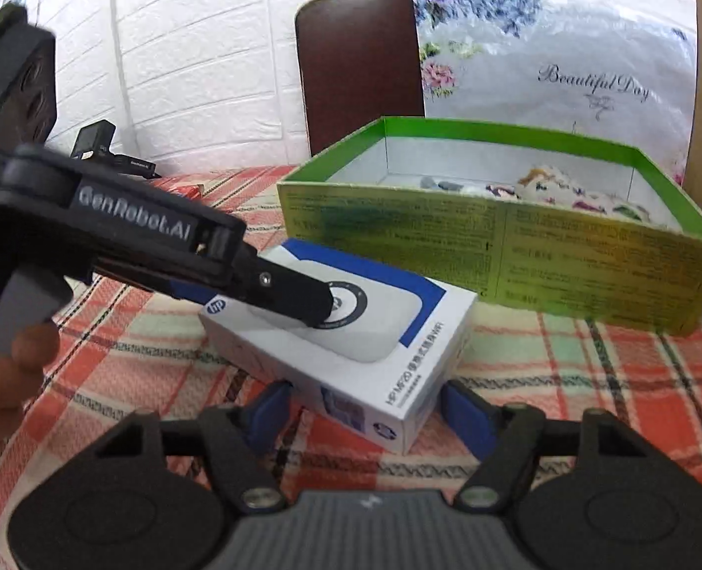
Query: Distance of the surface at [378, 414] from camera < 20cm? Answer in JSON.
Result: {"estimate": true}
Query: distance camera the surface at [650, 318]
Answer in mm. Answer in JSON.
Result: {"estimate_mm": 163}
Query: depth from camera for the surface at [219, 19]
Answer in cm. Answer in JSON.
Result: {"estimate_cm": 43.6}
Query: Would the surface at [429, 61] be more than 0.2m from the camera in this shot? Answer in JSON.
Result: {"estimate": true}
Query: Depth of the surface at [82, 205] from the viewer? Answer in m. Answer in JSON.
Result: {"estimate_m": 0.076}
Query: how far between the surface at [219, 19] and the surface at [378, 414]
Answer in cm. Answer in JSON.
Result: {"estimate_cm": 59.5}
